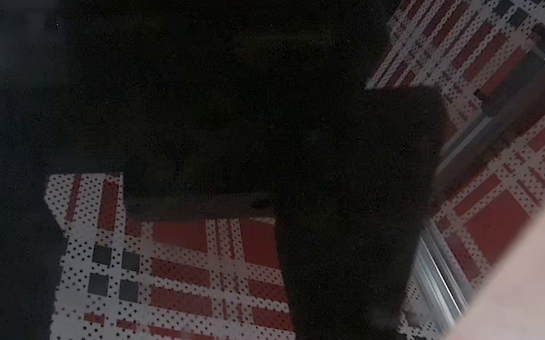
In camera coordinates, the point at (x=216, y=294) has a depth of 6.7 centimetres.
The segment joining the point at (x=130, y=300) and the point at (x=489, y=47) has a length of 5.5 centimetres.
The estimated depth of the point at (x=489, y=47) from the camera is 5.1 centimetres.
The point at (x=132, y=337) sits 6.9 centimetres from the camera.
